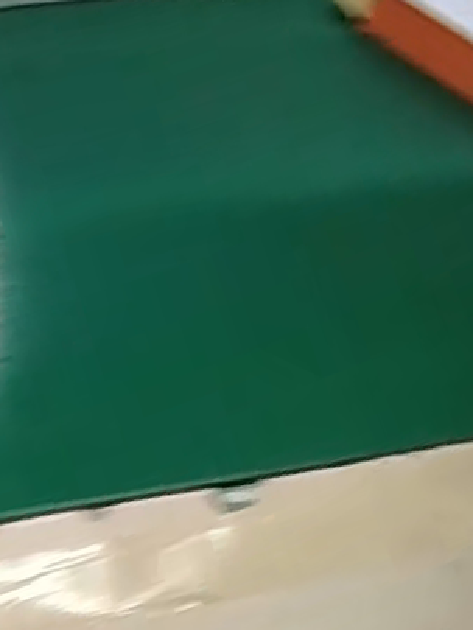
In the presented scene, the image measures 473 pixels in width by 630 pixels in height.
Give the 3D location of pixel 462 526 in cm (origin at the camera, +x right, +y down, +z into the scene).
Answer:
(12.8, 11.9, 56.8)

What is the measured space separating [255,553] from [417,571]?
0.295ft

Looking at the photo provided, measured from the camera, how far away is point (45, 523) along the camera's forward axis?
1.850ft

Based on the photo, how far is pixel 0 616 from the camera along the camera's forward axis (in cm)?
54.9

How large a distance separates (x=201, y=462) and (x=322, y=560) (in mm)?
567

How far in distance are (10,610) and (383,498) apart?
20.8 cm

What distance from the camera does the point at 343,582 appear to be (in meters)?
0.559

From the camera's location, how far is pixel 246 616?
551 millimetres

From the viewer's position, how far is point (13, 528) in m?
0.565

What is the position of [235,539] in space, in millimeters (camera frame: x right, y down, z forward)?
(0, 122, 563)

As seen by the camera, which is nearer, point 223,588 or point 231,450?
point 223,588

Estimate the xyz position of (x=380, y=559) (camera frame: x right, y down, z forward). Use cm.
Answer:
(8.0, 13.5, 56.2)

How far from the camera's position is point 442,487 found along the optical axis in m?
0.573

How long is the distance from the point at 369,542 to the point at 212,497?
9.1cm

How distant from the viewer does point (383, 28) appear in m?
0.746

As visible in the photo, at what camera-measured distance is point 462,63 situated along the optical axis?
2.352 feet

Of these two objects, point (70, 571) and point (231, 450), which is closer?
point (70, 571)

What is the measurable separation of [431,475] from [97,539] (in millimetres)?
189

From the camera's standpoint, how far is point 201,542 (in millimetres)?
562

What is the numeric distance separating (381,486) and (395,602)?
62 millimetres
